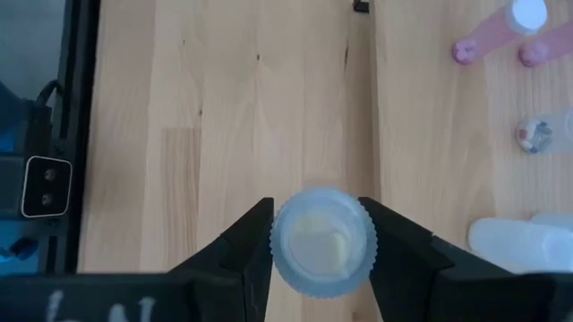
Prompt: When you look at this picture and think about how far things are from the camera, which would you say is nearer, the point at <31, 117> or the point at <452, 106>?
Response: the point at <31, 117>

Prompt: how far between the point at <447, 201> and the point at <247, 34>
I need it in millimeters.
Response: 234 mm

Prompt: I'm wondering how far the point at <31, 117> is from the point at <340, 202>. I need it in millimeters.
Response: 242 mm

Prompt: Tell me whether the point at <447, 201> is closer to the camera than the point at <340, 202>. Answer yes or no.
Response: no

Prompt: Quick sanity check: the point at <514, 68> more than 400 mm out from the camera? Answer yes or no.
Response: no

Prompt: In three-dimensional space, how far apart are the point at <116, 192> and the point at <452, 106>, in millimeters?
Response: 301 mm

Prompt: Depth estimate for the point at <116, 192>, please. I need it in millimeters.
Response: 251 mm

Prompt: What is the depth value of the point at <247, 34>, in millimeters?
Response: 279 mm

